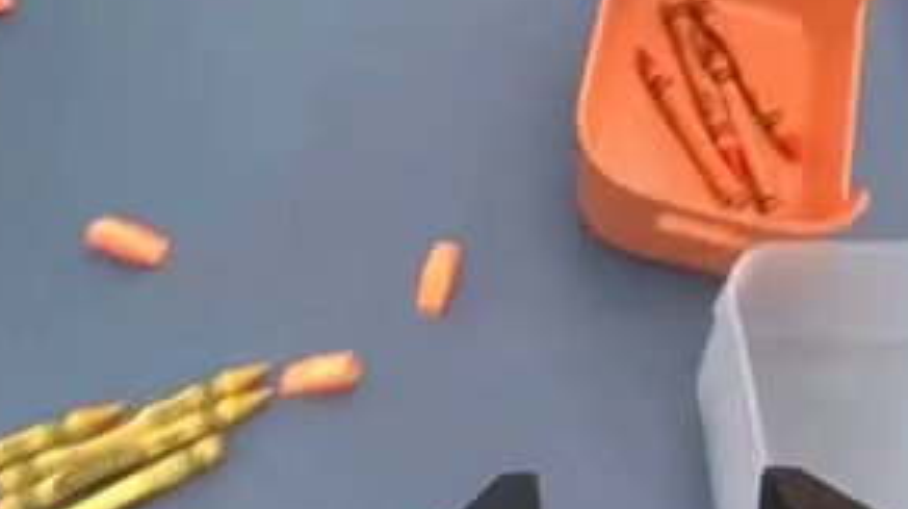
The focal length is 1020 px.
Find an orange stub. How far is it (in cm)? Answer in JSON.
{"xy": [120, 238], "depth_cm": 35.5}
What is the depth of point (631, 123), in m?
0.411
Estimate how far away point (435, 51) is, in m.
0.413
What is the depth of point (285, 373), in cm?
35.1
